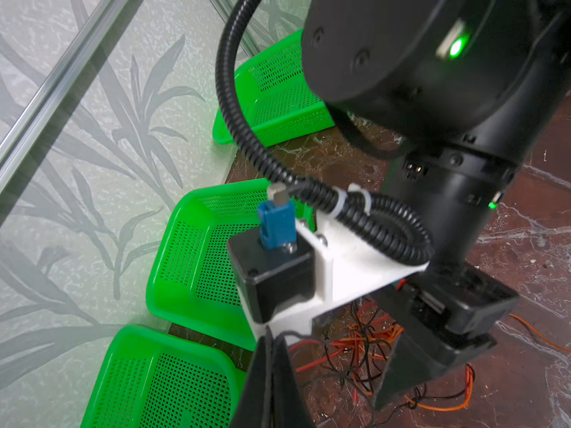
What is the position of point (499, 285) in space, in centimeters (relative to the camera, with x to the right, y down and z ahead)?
(11.7, 3.6, 13.8)

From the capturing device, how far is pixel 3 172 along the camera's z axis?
13.34 inches

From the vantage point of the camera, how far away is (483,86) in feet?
0.278

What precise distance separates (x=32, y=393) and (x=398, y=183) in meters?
0.660

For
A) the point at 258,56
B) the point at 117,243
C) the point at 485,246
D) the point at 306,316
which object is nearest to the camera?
the point at 306,316

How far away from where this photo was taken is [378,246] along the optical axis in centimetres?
10.4

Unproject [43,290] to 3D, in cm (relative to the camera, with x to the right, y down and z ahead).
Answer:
(-43.6, 12.8, 41.0)

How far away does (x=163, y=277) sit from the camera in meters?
0.529

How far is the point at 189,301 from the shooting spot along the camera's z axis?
53.6cm

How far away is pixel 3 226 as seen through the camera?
1.202 feet

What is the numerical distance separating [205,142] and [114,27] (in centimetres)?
28.4

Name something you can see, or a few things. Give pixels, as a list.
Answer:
- black cable [306,335]

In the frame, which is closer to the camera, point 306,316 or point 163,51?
point 306,316

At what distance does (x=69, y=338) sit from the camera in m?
0.444

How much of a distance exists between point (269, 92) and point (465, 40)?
2.346 feet

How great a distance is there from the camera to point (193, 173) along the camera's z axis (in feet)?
2.106

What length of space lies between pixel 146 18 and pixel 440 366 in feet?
2.403

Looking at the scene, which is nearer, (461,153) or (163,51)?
(461,153)
